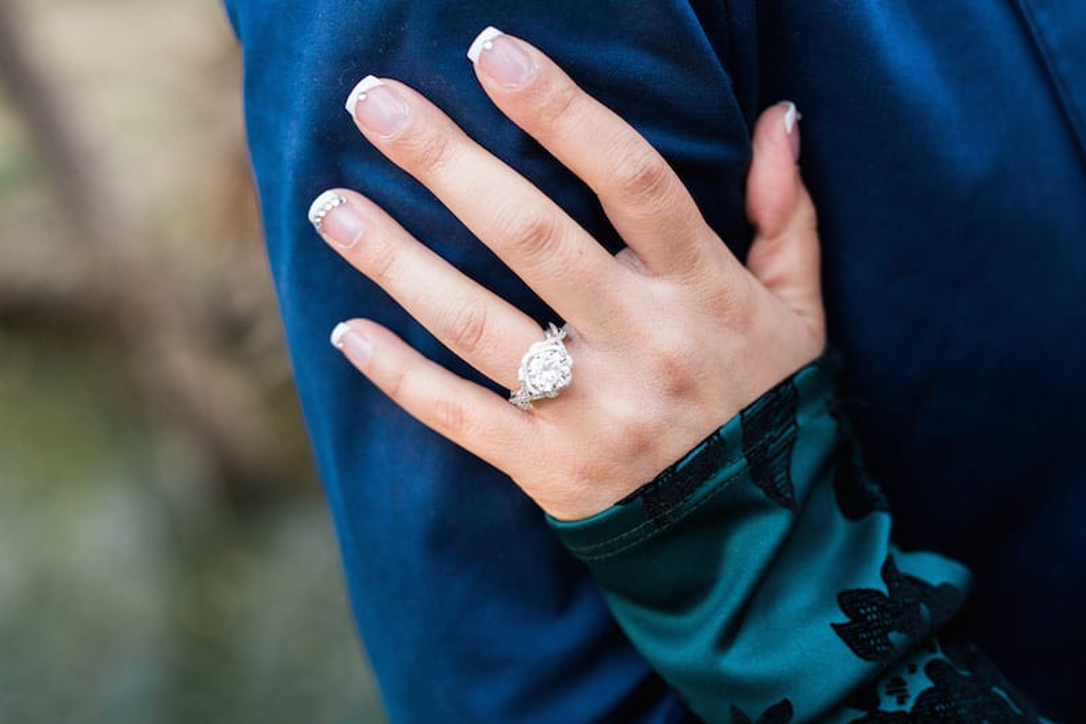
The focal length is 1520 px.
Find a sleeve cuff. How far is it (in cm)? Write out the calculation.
Position in the image: (710, 467)
Endpoints: (574, 554), (835, 383)
Size in pixels = sqrt((835 - 574)^2 + (554 - 383)^2) = 312 px
Physical size: about 7.3 cm
Distance from the camera = focal length * physical size / size in pixels = 1520 * 7.3 / 312 = 35.6 cm
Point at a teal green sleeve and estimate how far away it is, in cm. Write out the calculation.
Position in the image: (788, 579)
Endpoints: (641, 489), (1032, 717)
Size in pixels = sqrt((1032 - 641)^2 + (717 - 489)^2) = 453 px
Physical size: about 10.7 cm
Distance from the camera = focal length * physical size / size in pixels = 1520 * 10.7 / 453 = 35.9 cm
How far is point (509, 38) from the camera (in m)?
0.328
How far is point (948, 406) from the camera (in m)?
0.406
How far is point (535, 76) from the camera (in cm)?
32.8
